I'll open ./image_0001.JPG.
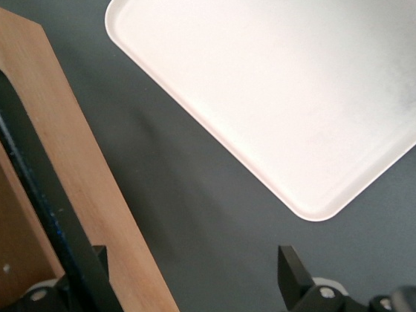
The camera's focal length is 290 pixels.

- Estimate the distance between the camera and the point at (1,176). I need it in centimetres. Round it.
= 13
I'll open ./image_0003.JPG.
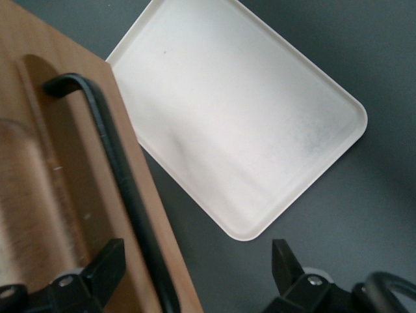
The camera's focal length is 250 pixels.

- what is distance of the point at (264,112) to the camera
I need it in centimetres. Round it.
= 38
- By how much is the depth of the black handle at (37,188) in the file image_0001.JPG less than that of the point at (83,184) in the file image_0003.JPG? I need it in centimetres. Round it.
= 7
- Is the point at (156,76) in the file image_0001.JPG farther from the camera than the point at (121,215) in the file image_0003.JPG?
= Yes
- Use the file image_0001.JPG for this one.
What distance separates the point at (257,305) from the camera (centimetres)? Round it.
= 39
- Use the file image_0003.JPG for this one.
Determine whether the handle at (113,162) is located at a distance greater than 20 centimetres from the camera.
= No
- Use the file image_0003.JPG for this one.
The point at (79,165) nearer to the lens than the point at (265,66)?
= Yes
